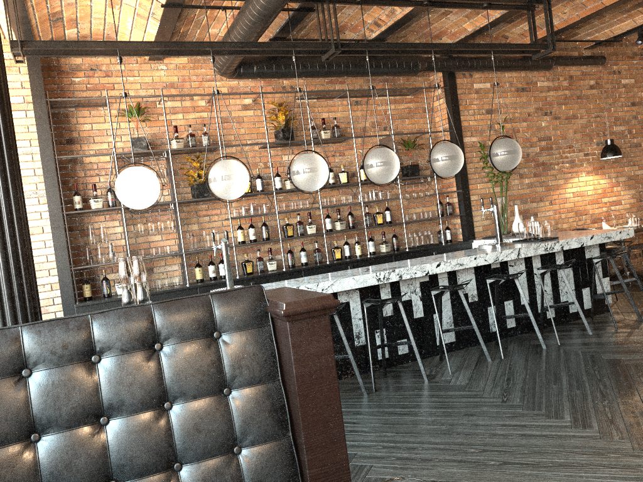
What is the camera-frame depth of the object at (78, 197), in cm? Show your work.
Opposite edges: (75, 184), (78, 210)
Real span across the line of sight ~ 28.0 cm
Span in the image = sqrt((78 - 75)**2 + (210 - 184)**2) = 26 px
Focal length ~ 560 px
Depth = focal length * real span / span in the image = 560 * 28.0 / 26 = 603.1 cm
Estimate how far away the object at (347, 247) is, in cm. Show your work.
Opposite edges: (345, 235), (348, 259)
Real span across the line of sight ~ 30.6 cm
Span in the image = sqrt((348 - 345)**2 + (259 - 235)**2) = 24 px
Depth = focal length * real span / span in the image = 560 * 30.6 / 24 = 714.0 cm
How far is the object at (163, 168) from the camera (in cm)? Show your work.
Opposite edges: (161, 155), (166, 181)
Real span across the line of sight ~ 29.1 cm
Span in the image = sqrt((166 - 161)**2 + (181 - 155)**2) = 26 px
Depth = focal length * real span / span in the image = 560 * 29.1 / 26 = 626.8 cm
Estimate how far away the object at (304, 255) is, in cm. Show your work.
Opposite edges: (302, 241), (305, 266)
Real span across the line of sight ~ 30.6 cm
Span in the image = sqrt((305 - 302)**2 + (266 - 241)**2) = 25 px
Depth = focal length * real span / span in the image = 560 * 30.6 / 25 = 685.4 cm
